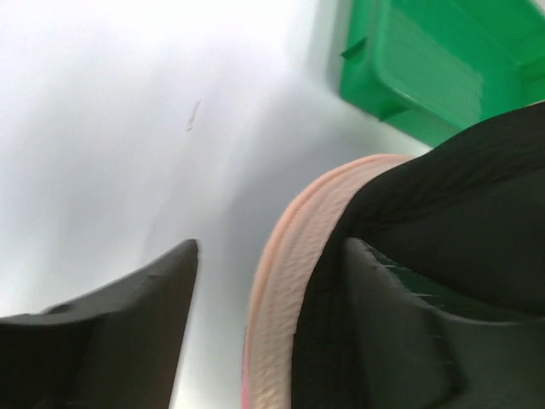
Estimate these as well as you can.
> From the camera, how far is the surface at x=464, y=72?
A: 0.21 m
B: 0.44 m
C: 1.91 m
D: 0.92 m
B
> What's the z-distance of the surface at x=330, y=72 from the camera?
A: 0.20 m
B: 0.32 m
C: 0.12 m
B
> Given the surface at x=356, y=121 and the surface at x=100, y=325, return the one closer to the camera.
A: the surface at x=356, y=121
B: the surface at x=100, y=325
B
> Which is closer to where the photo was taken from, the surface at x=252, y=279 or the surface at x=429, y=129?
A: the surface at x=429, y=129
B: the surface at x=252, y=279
B
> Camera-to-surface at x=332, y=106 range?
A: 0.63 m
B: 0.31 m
B
